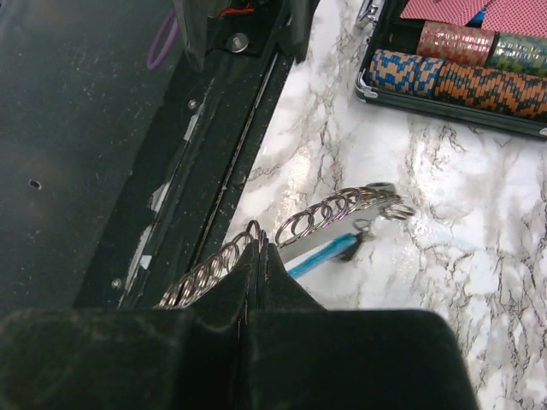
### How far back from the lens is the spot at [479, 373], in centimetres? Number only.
29.7

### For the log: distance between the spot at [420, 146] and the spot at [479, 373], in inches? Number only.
8.9

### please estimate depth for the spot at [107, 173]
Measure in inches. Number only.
17.1

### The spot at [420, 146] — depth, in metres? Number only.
0.361

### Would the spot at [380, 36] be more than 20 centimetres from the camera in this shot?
Yes.

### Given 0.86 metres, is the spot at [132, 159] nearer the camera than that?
Yes.

